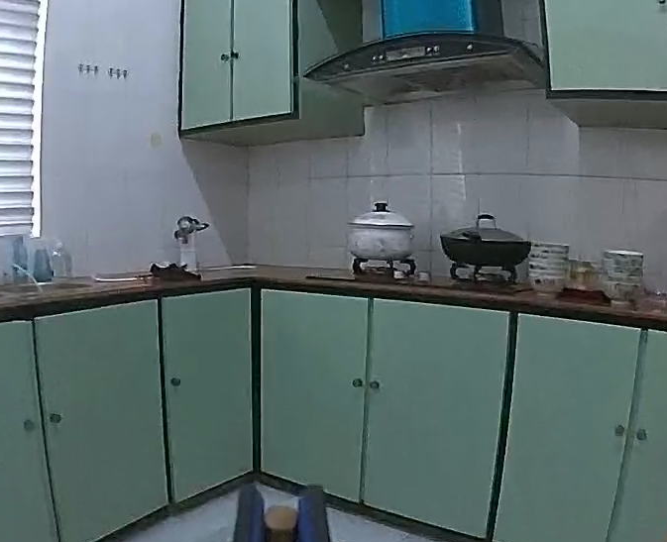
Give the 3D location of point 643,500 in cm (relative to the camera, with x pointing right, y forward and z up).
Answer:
(84.7, 140.1, -58.0)

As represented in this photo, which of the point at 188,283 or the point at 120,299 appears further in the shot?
the point at 188,283

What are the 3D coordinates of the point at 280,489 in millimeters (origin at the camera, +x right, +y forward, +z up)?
(-189, 2148, -806)

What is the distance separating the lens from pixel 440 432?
1.763 m

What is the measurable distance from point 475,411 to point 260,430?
0.876m

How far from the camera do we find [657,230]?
6.082ft

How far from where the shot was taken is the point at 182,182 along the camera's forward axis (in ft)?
8.454

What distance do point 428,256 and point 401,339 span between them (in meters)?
0.635

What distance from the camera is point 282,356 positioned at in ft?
6.935

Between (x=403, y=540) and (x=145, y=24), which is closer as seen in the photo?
(x=403, y=540)

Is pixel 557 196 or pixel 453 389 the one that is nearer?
pixel 453 389

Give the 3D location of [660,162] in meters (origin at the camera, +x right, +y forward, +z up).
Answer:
(1.103, 1.836, 0.398)

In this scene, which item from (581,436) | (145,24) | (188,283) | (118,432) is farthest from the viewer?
(145,24)

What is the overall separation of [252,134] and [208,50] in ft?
1.359

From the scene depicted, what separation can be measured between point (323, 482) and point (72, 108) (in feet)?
5.456

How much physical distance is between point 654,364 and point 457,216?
106.7 centimetres

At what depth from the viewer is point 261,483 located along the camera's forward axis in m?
2.218

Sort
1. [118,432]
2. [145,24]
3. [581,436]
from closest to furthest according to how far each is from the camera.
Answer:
[581,436] → [118,432] → [145,24]

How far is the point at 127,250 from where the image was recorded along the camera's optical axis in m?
2.344

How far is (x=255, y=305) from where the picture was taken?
216.9cm

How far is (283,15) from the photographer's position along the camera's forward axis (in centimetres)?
215.9

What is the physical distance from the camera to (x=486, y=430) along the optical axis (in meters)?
1.677

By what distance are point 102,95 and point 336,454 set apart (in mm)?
1618
